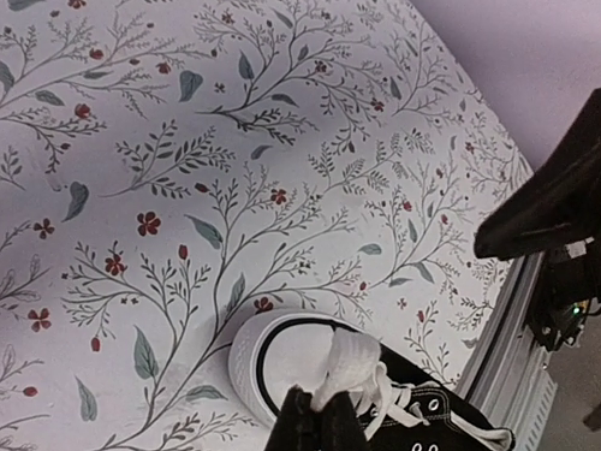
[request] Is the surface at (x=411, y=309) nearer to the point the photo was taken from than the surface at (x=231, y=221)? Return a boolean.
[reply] false
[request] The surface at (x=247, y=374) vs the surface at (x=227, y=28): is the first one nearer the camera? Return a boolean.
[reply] true
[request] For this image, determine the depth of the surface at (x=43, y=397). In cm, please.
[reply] 18.7 centimetres
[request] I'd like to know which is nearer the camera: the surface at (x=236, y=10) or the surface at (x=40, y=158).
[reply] the surface at (x=40, y=158)
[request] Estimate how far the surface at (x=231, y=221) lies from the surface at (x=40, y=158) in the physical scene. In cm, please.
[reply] 14.0 centimetres
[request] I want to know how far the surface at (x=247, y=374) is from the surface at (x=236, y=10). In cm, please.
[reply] 32.7 centimetres
